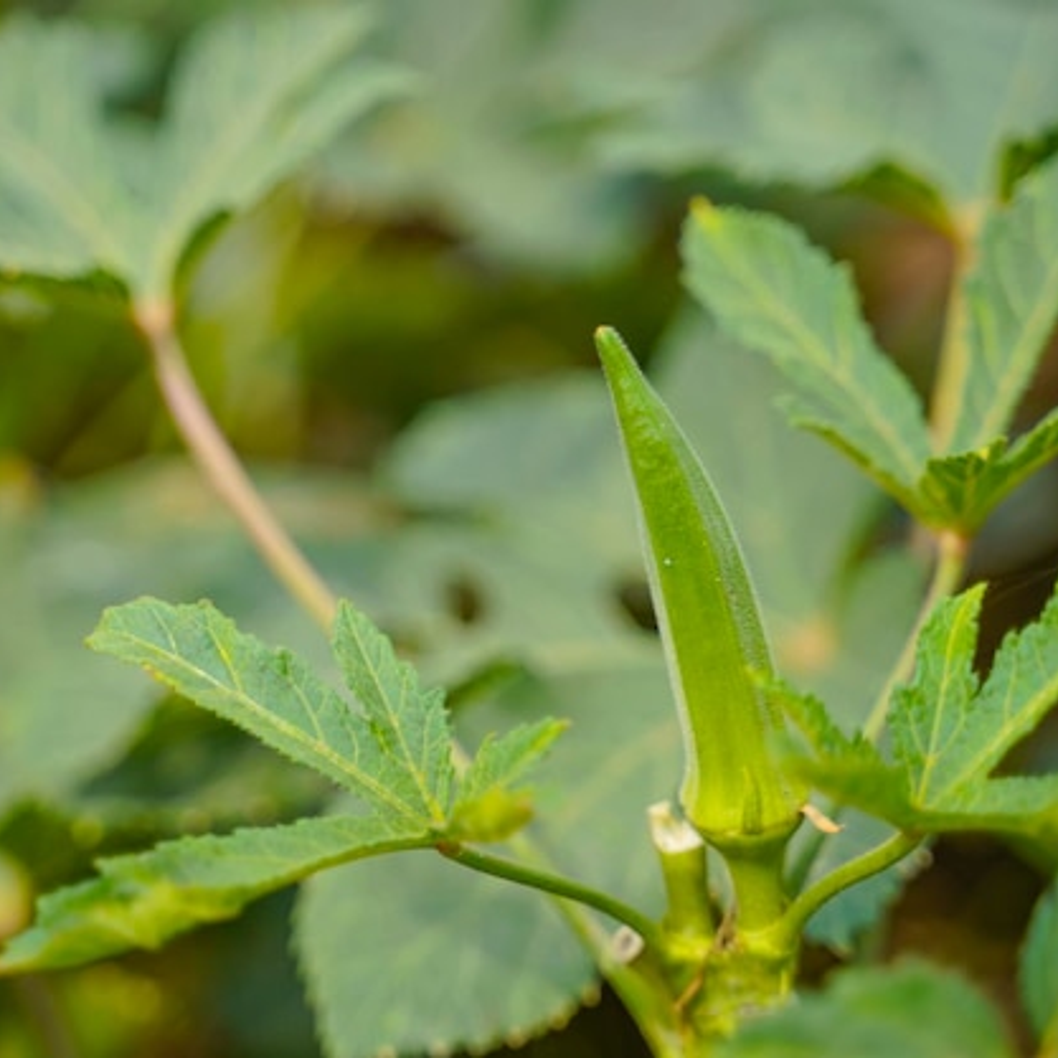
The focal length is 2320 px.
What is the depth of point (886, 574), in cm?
60.4
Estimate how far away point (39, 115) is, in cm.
62.1
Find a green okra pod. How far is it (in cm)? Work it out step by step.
Pixel: (704, 622)
Opposite edges: (607, 328), (759, 835)
Span in pixels = √((759 − 607)² + (835 − 328)²) = 529 px
True span ≈ 9.5 cm
Distance from the camera = focal length × true span / span in pixels = 2320 × 9.5 / 529 = 41.7 cm
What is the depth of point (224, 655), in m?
0.411
